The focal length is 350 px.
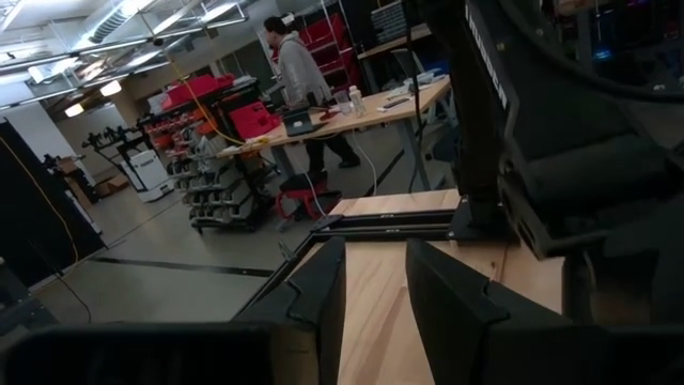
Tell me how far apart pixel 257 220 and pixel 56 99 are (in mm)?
3874

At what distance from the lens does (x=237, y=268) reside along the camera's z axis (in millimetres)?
2697

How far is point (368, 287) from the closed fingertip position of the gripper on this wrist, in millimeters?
481

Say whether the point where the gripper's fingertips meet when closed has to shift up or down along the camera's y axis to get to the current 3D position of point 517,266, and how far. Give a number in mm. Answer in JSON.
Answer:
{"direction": "down", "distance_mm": 83}

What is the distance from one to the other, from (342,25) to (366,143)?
60.52 inches

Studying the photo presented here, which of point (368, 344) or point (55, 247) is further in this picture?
point (55, 247)

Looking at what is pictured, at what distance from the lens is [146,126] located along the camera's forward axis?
3.28 metres

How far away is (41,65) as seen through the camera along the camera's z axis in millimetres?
4635

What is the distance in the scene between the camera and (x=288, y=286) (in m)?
0.07

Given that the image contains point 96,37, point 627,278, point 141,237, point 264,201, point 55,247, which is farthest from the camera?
point 96,37

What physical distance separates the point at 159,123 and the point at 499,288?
3.57m

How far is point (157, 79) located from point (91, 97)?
0.94 metres

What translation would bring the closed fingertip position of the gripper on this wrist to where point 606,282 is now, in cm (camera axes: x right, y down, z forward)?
(8.5, 1.3, 1.4)

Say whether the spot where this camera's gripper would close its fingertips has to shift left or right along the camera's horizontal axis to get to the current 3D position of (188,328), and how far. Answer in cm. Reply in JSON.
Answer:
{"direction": "left", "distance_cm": 2.6}

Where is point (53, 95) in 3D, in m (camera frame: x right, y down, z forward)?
(-4.037, -1.388, 4.759)

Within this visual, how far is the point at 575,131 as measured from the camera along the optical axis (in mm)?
191

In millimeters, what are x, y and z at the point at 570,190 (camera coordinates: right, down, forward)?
(118, -2, 179)

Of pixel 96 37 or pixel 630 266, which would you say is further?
pixel 96 37

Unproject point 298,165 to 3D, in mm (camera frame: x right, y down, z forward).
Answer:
(-432, -288, 3295)

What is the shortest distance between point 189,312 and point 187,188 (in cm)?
143.9

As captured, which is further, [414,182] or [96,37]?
[96,37]

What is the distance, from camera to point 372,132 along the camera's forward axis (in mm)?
4392

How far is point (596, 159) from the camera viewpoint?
0.589ft

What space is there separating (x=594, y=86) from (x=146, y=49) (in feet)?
19.59

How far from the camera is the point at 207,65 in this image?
16.595 ft

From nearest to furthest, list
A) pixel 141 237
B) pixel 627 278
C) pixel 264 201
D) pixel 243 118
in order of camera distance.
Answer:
pixel 627 278 < pixel 243 118 < pixel 264 201 < pixel 141 237

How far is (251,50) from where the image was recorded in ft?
16.50
